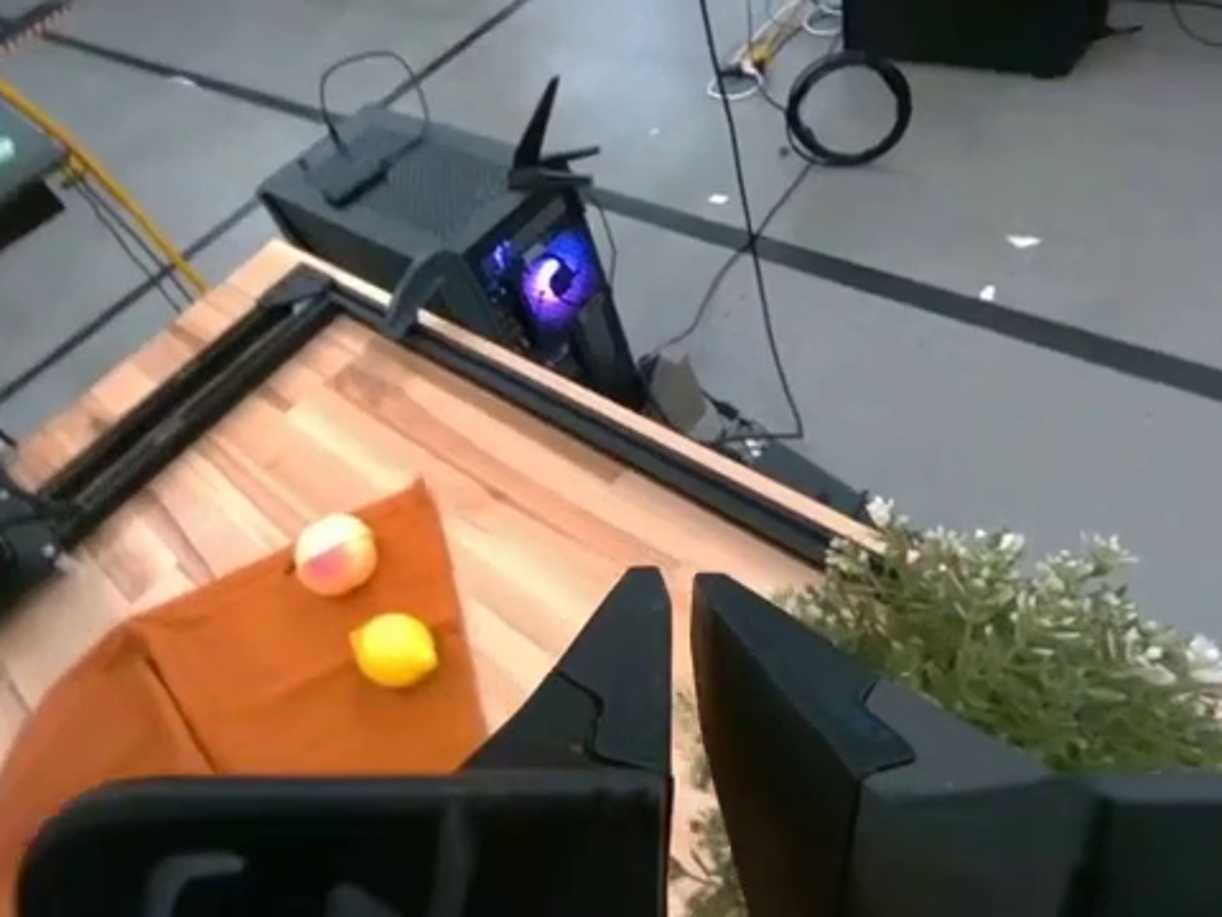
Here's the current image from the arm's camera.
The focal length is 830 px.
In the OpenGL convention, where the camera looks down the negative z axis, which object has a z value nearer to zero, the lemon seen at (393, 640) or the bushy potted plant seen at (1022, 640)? The bushy potted plant
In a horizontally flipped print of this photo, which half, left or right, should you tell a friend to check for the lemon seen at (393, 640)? Right
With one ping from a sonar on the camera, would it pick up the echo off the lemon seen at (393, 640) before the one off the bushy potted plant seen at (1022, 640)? No
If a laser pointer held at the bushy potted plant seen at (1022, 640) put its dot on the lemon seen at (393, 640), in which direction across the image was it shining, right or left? Left
